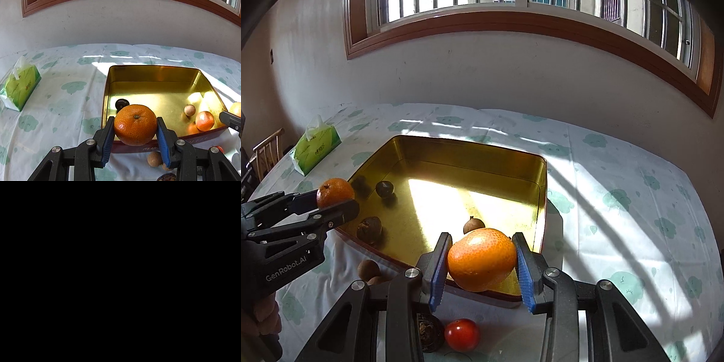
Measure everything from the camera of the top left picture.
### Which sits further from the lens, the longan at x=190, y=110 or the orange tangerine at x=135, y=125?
The longan

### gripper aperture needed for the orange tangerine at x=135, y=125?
3.8 centimetres

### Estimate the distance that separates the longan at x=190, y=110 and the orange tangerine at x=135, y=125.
16.6 centimetres

